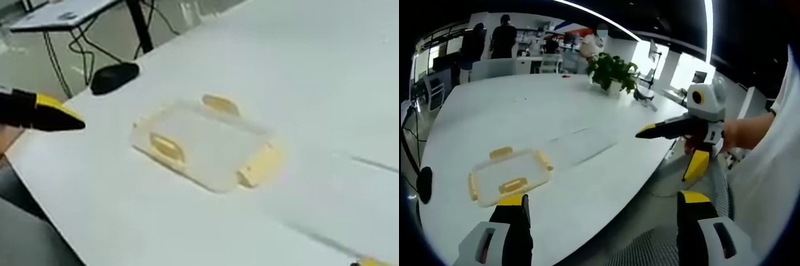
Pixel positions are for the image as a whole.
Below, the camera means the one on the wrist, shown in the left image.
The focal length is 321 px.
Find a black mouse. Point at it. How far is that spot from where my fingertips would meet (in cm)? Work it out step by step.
Where the fingertips would meet: at (187, 237), depth ~ 12.8 cm
Black mouse: at (113, 78), depth ~ 59.5 cm
Ahead = object depth - fingertip depth = 59.5 - 12.8 = 46.7 cm
Right of the fingertips ~ -10.0 cm
Down from the fingertips ~ -11.0 cm
Distance = sqrt(ahead**2 + right**2 + down**2) = sqrt(46.7**2 + (-10.0)**2 + (-11.0)**2) = 49.0 cm
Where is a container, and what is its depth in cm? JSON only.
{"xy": [207, 144], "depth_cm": 37.9}
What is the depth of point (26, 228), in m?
0.30
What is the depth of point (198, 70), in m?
0.57
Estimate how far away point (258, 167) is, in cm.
31.6
